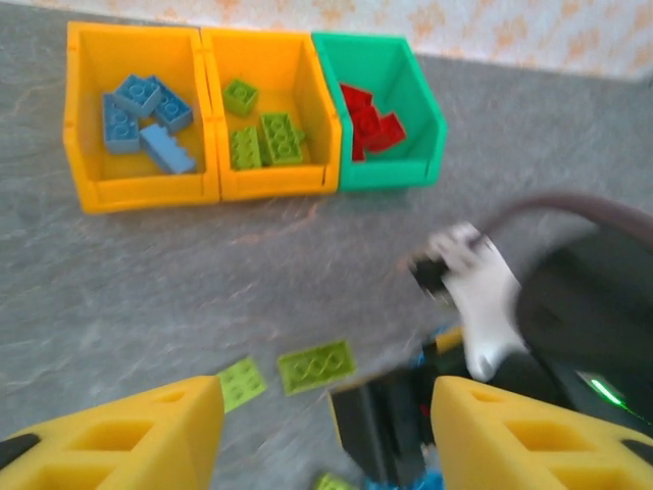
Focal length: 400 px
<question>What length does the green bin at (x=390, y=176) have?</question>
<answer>approximately 7.3 in</answer>
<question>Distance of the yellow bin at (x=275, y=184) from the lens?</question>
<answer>approximately 15.7 in</answer>
